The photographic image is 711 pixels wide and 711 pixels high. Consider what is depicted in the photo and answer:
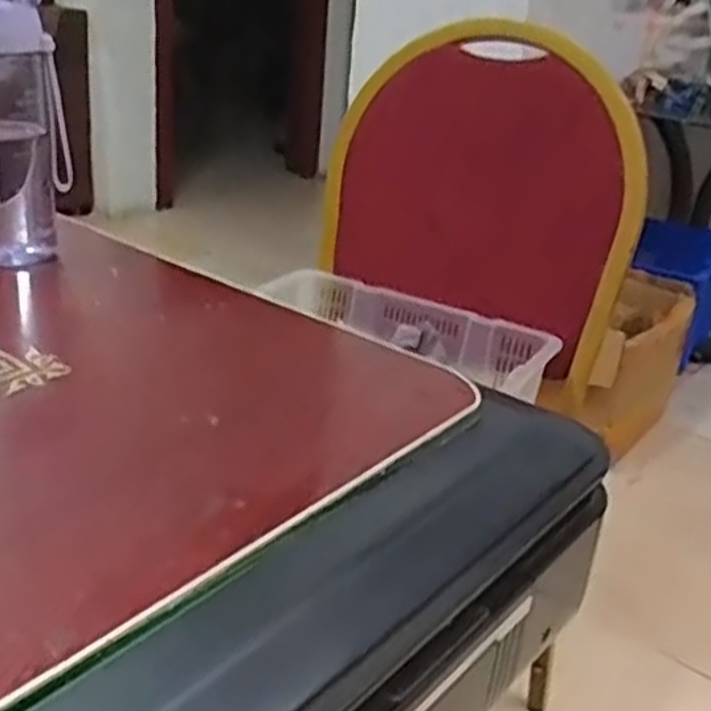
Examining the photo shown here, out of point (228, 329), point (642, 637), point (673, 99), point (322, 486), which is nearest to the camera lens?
point (322, 486)

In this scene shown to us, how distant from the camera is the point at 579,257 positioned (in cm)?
135.3

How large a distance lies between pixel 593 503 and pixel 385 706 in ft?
0.72

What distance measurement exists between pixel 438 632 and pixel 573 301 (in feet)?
3.68

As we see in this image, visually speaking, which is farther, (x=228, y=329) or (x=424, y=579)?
(x=228, y=329)

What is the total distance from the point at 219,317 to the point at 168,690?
0.34 meters

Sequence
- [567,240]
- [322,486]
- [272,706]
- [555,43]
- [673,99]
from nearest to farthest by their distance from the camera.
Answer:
1. [272,706]
2. [322,486]
3. [555,43]
4. [567,240]
5. [673,99]

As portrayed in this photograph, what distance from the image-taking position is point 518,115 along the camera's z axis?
1129 mm

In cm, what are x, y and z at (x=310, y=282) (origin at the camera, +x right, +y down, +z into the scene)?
(-6.5, -10.4, 127.5)

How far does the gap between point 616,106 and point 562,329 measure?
1.858ft

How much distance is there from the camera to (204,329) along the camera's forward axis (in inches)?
24.36

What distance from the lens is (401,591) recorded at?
0.43 metres

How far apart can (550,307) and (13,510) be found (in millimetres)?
1213

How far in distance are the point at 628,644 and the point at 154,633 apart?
130.3 centimetres

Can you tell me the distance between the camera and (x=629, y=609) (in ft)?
5.12

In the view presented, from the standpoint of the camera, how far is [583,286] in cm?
142.4

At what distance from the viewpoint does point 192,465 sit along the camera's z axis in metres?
0.47

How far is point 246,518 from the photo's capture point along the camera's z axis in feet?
1.43

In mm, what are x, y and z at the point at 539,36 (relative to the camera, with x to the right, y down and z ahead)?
(224, -388, 1079)

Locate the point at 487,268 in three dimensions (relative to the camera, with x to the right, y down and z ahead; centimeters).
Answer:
(22.4, -14.8, 151.2)

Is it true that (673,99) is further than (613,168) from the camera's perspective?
Yes

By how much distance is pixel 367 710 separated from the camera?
39.4 cm

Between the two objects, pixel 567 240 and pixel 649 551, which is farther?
pixel 649 551
